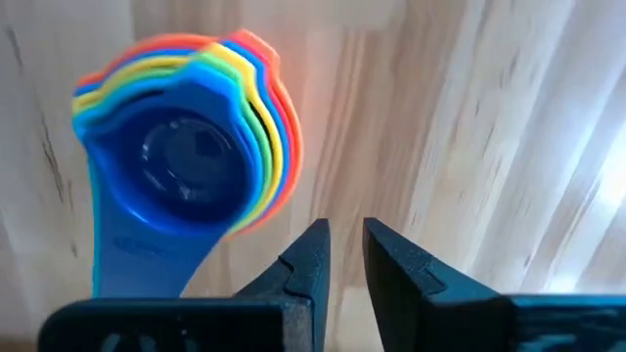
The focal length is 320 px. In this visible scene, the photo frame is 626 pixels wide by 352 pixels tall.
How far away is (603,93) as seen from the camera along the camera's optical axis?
0.606 ft

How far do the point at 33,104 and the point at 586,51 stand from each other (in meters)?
0.304

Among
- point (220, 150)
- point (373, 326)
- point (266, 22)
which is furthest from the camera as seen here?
point (373, 326)

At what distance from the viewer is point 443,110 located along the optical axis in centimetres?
18.3

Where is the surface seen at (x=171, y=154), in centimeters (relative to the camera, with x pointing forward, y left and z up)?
(11.9, 5.5, 0.8)

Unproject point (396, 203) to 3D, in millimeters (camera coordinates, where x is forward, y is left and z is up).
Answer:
(206, -51, -17)

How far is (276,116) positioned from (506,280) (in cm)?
22.1

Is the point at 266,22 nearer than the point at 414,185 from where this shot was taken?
Yes

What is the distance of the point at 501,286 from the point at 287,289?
23.8 centimetres

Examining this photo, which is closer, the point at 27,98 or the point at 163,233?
the point at 163,233

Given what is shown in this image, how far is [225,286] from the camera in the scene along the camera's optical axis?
22.3cm

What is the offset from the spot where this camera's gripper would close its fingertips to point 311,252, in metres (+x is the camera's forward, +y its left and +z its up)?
(-0.032, 0.012, 0.000)

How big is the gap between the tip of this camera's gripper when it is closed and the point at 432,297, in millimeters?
52

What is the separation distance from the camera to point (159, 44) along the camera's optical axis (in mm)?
111

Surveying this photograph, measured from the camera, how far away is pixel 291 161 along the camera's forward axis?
0.425 feet

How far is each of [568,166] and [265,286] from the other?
224mm

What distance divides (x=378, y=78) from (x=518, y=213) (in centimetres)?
13.6

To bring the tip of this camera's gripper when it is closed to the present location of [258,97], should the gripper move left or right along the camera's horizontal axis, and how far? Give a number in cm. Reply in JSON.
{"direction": "left", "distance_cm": 3.2}

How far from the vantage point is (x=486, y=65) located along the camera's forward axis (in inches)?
6.88

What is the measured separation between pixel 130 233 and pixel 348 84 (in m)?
0.127

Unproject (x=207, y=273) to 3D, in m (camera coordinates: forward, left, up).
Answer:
(0.218, 0.077, -0.066)

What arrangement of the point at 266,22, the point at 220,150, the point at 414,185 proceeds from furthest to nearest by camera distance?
the point at 414,185 → the point at 266,22 → the point at 220,150

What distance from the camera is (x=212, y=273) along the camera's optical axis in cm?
21.9

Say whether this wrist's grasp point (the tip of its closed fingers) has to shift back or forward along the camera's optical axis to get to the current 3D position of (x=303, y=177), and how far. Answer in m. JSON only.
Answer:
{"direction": "forward", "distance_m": 0.086}

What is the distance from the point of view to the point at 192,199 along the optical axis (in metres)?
0.124

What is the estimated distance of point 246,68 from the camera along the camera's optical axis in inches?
4.31

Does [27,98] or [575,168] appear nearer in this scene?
[27,98]
